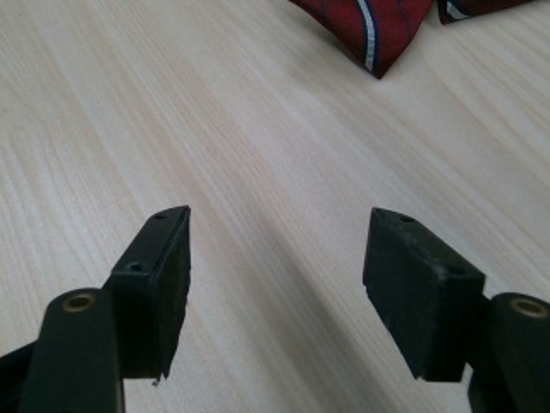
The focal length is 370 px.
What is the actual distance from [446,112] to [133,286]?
0.516 feet

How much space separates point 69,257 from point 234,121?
96 mm

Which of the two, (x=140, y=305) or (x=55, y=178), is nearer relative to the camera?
(x=140, y=305)

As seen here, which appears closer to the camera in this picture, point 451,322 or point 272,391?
point 451,322

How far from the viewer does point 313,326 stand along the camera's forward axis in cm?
14.4

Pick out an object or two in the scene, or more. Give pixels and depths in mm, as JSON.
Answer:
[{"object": "red striped cloth", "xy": [372, 26], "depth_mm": 168}]

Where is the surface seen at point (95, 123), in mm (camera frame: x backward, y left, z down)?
(-177, 89, -41)

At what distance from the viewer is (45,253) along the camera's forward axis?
0.514 feet

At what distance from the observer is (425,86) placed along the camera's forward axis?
0.18m

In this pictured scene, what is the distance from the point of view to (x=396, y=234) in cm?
8.6

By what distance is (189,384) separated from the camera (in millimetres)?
138

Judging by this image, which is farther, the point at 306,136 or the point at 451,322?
the point at 306,136

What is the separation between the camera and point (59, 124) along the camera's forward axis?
17.8cm

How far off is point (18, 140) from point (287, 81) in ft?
0.45

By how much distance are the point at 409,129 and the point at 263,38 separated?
0.280ft

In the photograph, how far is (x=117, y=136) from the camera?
17.5 cm

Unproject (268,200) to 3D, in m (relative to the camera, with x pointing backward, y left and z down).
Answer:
(-0.162, 0.003, -0.003)

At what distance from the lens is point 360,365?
139mm
